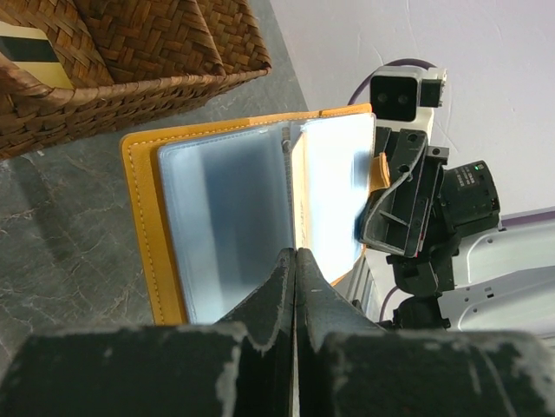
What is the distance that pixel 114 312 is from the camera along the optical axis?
0.684 ft

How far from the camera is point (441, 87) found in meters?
0.314

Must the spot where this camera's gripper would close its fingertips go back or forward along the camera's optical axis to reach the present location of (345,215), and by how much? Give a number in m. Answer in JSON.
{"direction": "forward", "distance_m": 0.062}

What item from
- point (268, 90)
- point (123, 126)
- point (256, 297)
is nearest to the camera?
point (256, 297)

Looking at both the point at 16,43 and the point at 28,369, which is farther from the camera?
the point at 16,43

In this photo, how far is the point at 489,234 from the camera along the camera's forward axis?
1.253ft

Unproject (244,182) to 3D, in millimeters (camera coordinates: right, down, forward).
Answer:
(-14, -11, 159)

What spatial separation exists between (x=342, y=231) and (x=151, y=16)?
17.6cm

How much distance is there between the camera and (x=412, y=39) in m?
0.704

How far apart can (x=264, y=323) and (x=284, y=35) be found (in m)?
0.802

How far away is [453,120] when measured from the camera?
0.715m

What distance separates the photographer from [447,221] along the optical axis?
366 millimetres

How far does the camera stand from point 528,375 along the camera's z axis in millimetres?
31

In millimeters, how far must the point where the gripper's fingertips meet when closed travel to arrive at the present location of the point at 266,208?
30

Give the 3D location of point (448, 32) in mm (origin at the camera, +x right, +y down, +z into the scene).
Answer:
(322, -330, 681)

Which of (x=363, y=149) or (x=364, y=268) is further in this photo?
(x=364, y=268)

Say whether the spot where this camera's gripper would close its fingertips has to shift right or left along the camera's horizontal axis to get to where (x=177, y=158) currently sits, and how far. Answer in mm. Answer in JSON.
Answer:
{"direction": "left", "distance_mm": 43}

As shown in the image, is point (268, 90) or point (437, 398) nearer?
point (437, 398)

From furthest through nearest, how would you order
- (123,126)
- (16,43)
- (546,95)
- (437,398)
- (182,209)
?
(546,95) > (123,126) > (16,43) > (182,209) > (437,398)

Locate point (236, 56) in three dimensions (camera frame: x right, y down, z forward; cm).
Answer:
(-3.6, -13.5, 33.7)

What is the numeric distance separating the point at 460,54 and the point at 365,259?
0.457 m

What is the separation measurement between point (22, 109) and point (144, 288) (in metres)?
0.137

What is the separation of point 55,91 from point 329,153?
0.112m

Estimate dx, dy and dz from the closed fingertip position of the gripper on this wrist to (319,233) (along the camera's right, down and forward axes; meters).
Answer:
(0.013, -0.007, 0.031)

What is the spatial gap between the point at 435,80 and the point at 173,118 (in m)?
0.223

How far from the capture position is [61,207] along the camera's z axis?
0.651ft

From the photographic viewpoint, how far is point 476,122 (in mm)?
703
